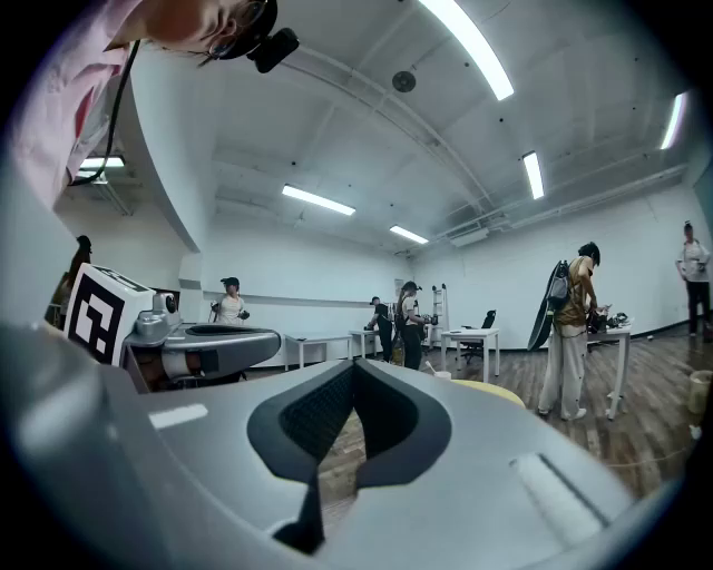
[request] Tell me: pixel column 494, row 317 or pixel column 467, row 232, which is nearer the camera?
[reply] Pixel column 494, row 317
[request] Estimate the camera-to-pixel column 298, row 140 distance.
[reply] 1.77 m
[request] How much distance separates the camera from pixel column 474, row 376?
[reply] 2.09 m
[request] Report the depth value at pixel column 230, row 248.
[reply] 2.63 m
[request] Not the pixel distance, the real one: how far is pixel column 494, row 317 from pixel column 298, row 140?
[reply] 4.41 m
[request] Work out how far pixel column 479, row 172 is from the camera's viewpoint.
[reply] 2.14 m
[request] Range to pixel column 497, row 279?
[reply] 3.18 m
